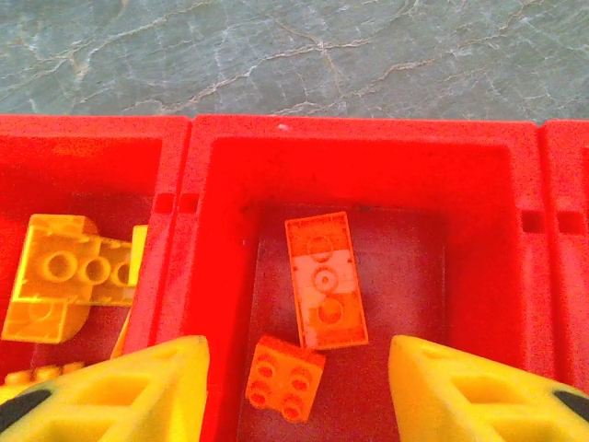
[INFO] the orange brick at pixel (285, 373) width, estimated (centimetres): 3.0
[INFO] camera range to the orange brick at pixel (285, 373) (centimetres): 16.1
